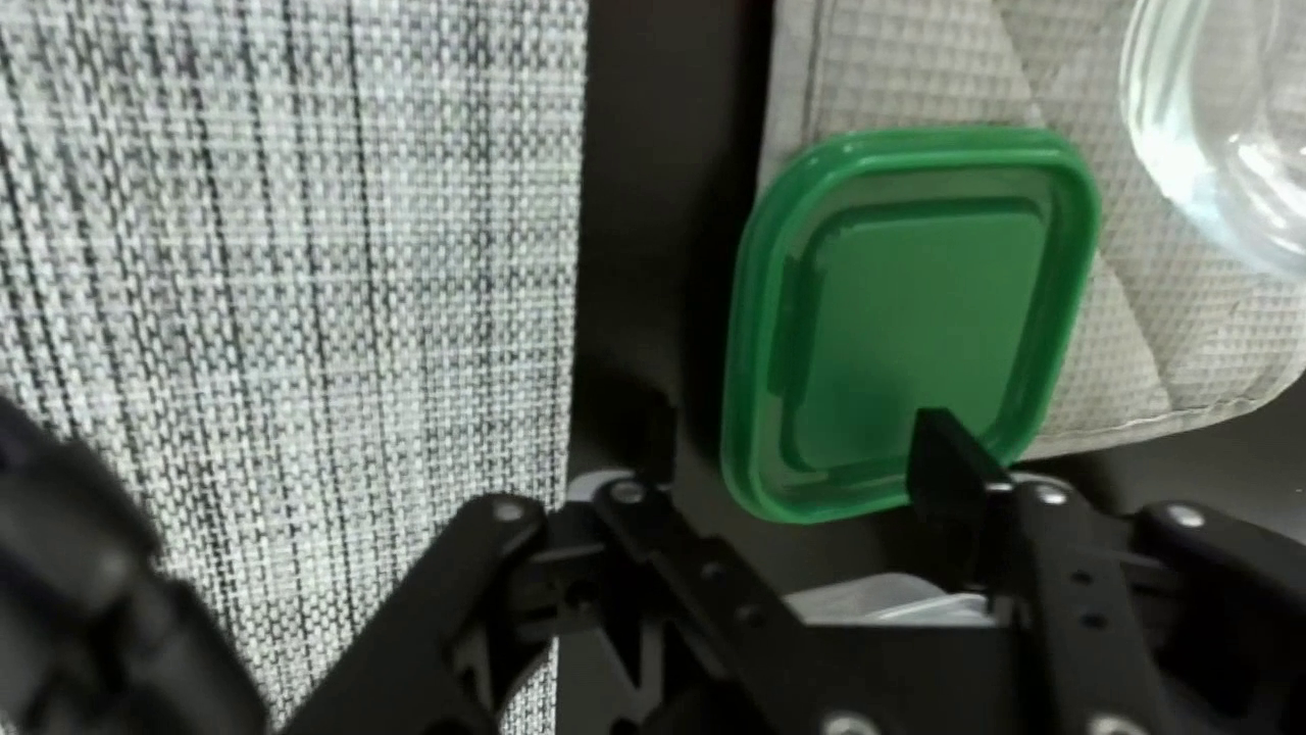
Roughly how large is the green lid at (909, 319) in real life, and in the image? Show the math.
True size ~ 8.5 cm
Edges: (896, 505), (924, 128)
Apparent size = sqrt((924 - 896)**2 + (505 - 128)**2) = 378 px
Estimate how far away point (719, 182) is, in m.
0.14
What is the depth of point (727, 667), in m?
0.08
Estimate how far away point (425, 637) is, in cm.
8.9
